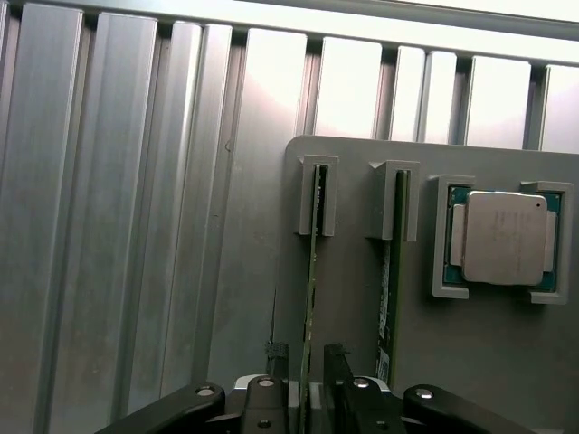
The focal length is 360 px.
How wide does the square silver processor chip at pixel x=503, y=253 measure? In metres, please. 0.037 m
